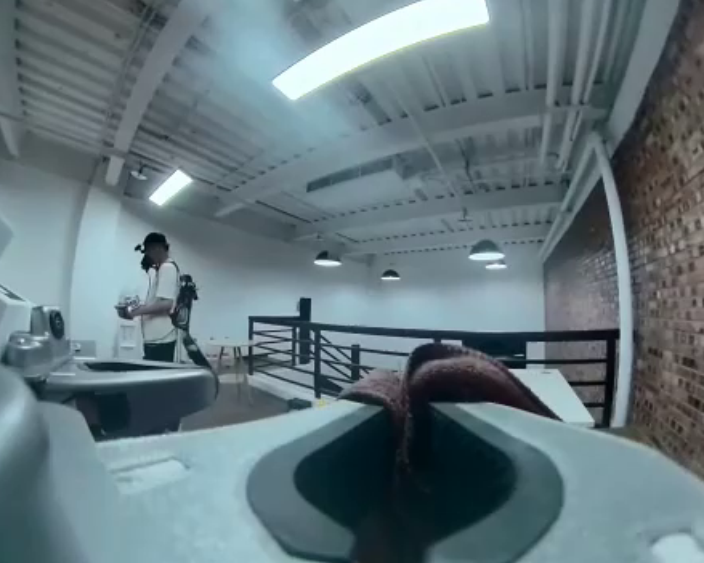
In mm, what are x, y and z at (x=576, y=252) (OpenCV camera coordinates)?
(3004, -382, 2382)

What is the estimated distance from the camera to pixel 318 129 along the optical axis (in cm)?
239.1

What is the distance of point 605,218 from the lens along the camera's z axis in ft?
4.651

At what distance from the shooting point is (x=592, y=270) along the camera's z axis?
1852mm

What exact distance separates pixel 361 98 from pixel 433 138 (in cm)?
75.8

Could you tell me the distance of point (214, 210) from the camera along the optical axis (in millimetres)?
4228

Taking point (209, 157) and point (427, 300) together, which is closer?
point (209, 157)

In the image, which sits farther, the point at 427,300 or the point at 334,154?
the point at 427,300

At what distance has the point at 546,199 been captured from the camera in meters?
2.677

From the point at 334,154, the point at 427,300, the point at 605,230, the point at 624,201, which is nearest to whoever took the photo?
the point at 624,201

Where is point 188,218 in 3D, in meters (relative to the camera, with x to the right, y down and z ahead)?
(-2.869, -1.030, 3.945)

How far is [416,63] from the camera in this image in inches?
56.74

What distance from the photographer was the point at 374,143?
7.288ft

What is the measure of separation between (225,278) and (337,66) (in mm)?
4253

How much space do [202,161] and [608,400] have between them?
5122 mm

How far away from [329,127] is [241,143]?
1.164 metres

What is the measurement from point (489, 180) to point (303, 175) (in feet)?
8.148

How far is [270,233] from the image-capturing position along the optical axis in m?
5.171

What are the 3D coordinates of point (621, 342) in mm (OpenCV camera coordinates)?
(1755, 448, 974)

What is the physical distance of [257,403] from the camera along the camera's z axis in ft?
9.371

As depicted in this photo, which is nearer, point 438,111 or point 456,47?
point 456,47

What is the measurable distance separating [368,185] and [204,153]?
221.5 centimetres

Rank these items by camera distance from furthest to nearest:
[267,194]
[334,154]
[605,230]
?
1. [267,194]
2. [334,154]
3. [605,230]
